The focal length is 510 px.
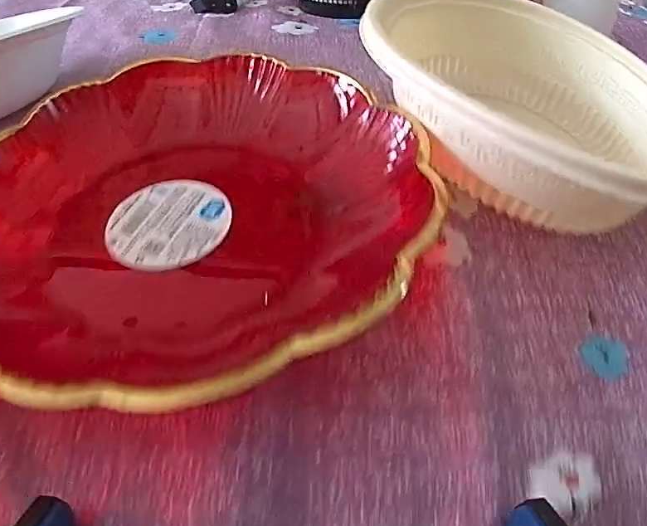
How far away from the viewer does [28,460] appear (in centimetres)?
10.7

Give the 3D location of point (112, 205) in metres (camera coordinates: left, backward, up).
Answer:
(0.075, -0.173, 0.023)

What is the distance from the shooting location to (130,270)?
5.97 inches

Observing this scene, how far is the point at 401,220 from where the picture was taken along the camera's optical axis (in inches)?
5.76

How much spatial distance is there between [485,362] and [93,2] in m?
0.413

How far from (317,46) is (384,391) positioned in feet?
0.705

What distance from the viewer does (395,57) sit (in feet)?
0.527

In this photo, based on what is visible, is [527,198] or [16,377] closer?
[16,377]

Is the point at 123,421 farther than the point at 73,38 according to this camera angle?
No

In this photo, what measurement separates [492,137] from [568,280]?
56mm

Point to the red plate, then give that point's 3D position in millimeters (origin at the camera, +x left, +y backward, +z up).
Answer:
[178,234], at (47, -163, 10)

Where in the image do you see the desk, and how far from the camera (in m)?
(377, 425), 0.120 m

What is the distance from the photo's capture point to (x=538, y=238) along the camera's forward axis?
0.563ft

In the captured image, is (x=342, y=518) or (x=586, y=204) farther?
(x=586, y=204)

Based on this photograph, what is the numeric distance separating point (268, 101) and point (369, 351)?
115 millimetres

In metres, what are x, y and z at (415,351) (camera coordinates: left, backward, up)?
(-0.025, -0.135, -0.023)

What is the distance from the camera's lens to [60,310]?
138 millimetres

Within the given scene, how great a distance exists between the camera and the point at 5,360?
3.99 inches

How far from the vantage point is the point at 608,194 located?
138 mm
